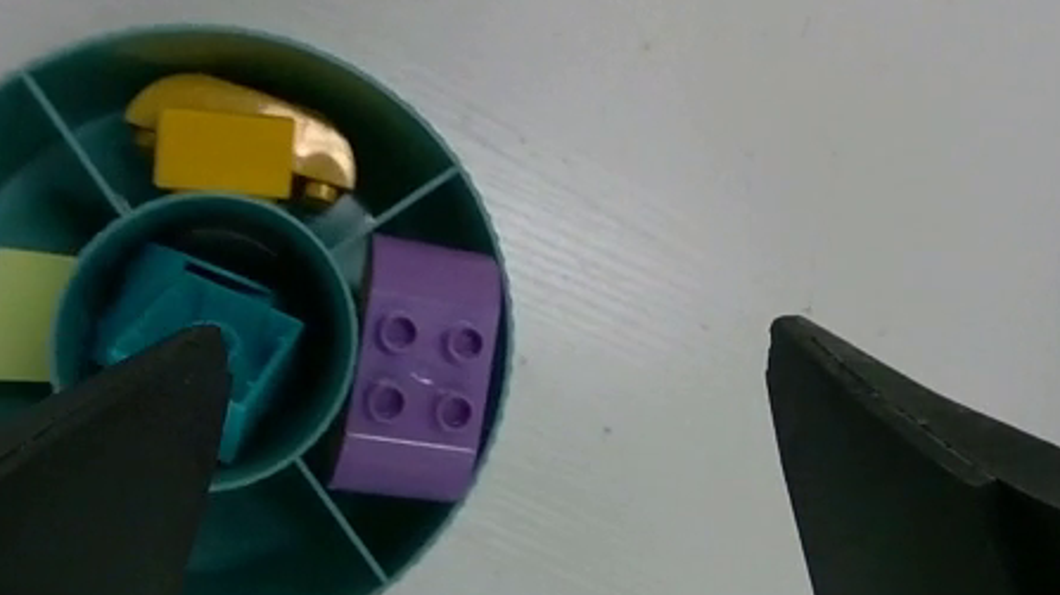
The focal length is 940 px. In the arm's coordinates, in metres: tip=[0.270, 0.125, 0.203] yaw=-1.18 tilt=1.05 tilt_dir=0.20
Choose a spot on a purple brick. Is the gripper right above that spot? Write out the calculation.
Purple brick: at (416, 413)
Going straight down, the gripper lands at: (408, 348)
Gap right in the image ≈ 0.002 m
Gap up in the image ≈ -0.015 m
Image right, in the arm's axes = (cos(yaw), sin(yaw)) = (cos(-1.18), sin(-1.18)) = (0.381, -0.925)
Image up, in the arm's axes = (-sin(yaw), cos(yaw)) = (0.925, 0.381)
Move = gap right * image right + gap up * image up = 0.002 * (0.381, -0.925) + (-0.015) * (0.925, 0.381) = (-0.013, -0.008) m
New position = tip + move = (0.270, 0.125) + (-0.013, -0.008) = (0.257, 0.117) m
Length of the move = sqrt((-0.013)^2 + (-0.008)^2) = 0.015 m
Lined up (within 0.02 m)? 0.015 < 0.02, so yes
